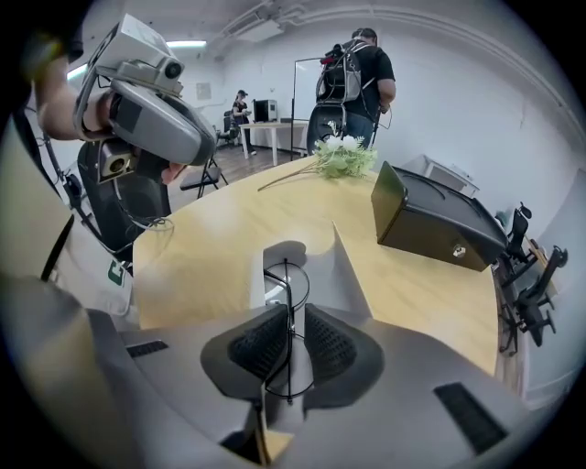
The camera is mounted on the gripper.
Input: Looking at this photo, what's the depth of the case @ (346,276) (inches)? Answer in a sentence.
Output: It's about 6.0 inches away.
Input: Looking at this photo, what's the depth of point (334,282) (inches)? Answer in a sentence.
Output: It's about 5.8 inches away.
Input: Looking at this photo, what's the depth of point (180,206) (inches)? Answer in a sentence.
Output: It's about 59.4 inches away.
